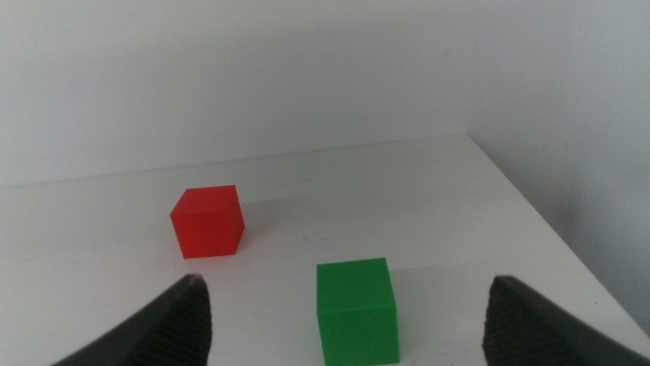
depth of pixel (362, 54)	0.59 metres
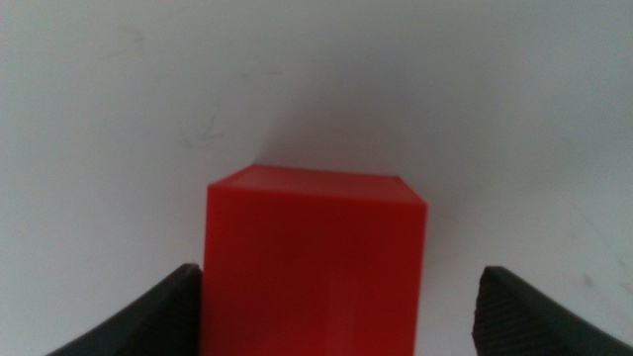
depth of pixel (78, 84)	0.15 metres
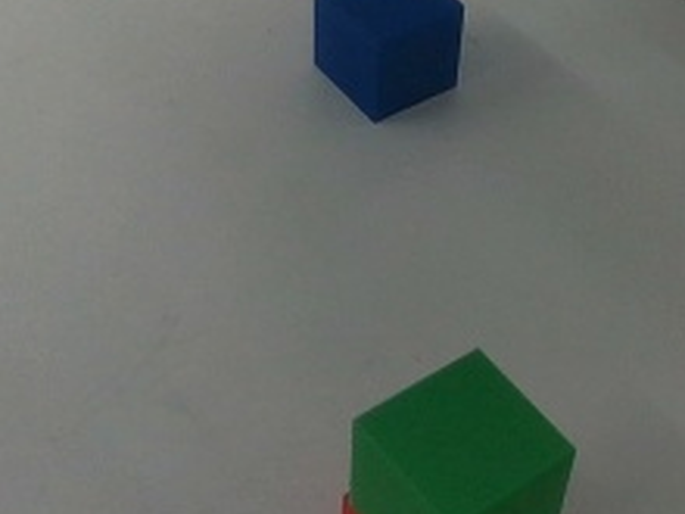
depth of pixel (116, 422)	0.55 metres
